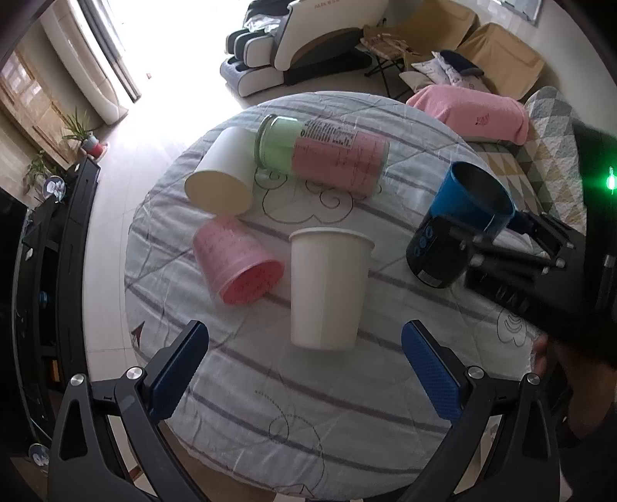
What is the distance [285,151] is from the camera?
0.22 m

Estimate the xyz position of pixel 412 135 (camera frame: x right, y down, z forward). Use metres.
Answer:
(0.154, -0.168, 0.281)

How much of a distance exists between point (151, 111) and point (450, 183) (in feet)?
7.42

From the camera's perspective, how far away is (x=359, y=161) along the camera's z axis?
20.4cm

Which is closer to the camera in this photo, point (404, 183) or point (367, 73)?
point (404, 183)

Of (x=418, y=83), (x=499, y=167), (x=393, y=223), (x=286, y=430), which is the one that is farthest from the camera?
(x=418, y=83)

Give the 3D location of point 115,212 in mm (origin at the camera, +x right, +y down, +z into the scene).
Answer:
(-1160, -261, 1108)

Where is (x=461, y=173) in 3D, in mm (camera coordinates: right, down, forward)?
(134, -69, 162)

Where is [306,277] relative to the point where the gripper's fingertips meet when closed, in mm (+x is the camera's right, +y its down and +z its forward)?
(2, -18, 42)

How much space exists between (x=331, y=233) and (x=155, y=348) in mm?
215

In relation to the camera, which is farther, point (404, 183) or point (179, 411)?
point (404, 183)

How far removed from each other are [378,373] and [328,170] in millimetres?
197

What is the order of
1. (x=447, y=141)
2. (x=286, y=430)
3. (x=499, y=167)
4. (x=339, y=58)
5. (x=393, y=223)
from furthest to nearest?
(x=339, y=58), (x=499, y=167), (x=447, y=141), (x=393, y=223), (x=286, y=430)

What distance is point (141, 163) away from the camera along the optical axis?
1.23 m

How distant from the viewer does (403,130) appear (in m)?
0.28

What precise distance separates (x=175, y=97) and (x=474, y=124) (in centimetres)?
213.4

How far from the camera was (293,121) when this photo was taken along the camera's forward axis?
0.705 ft

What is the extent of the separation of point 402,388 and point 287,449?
12.4 centimetres

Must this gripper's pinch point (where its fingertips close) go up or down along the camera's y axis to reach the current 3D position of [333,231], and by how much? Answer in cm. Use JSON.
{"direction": "up", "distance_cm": 5.1}

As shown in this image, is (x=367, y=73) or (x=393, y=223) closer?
(x=393, y=223)

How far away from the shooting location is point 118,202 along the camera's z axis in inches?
44.56

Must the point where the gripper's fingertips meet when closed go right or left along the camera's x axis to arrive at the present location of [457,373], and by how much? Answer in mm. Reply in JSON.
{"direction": "right", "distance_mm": 56}

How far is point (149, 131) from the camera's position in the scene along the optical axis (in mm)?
1347

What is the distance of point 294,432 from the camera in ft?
0.57

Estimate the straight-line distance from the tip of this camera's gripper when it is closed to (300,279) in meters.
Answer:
0.05

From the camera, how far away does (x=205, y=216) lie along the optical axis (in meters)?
0.25

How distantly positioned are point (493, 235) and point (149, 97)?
2.65m
